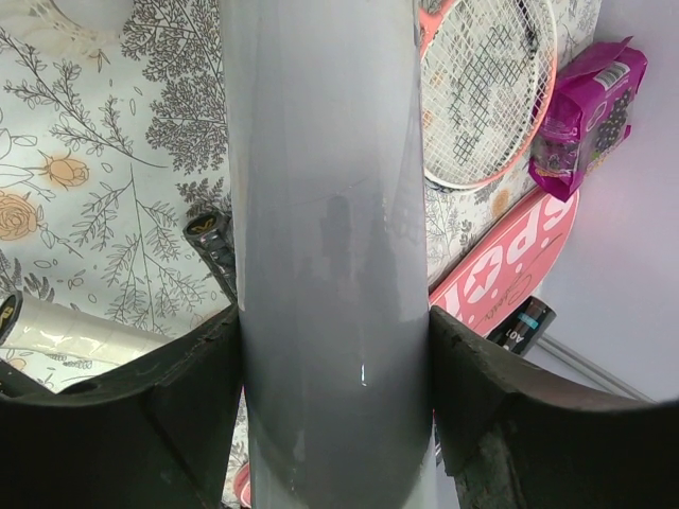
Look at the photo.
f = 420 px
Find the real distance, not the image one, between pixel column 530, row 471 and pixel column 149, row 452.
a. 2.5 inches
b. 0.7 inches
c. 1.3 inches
a
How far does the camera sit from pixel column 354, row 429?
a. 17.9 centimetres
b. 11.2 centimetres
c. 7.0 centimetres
b
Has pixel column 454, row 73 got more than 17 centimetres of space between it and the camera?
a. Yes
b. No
a
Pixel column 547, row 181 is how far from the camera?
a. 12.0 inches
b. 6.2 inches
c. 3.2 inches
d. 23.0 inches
d
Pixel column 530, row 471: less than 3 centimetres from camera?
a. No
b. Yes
a
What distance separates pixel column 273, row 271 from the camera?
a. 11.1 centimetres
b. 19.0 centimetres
a
